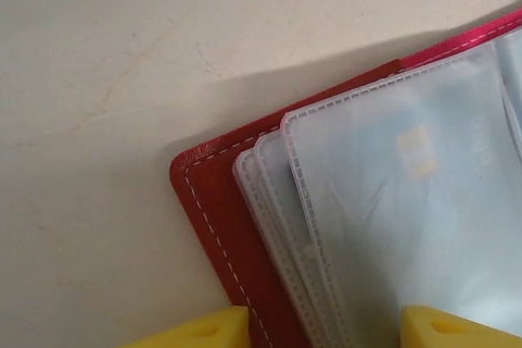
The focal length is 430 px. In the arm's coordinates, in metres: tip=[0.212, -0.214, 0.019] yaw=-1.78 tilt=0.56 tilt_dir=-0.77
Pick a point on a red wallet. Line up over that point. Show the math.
Red wallet: pixel (203, 181)
Spot straight below the gripper: (325, 328)
Gap right in the image ≈ -0.025 m
Gap up in the image ≈ 0.032 m
Image right, in the arm's axes = (cos(yaw), sin(yaw)) = (cos(-1.78), sin(-1.78)) = (-0.208, -0.978)
Image up, in the arm's axes = (-sin(yaw), cos(yaw)) = (0.978, -0.208)
Move = gap right * image right + gap up * image up = -0.025 * (-0.208, -0.978) + 0.032 * (0.978, -0.208) = (0.036, 0.018) m
Goal = tip + move = (0.212, -0.214) + (0.036, 0.018) = (0.248, -0.196) m
Length of the move = sqrt(0.036^2 + 0.018^2) = 0.040 m
Already lined up (within 0.02 m)? 0.040 >= 0.02, so no
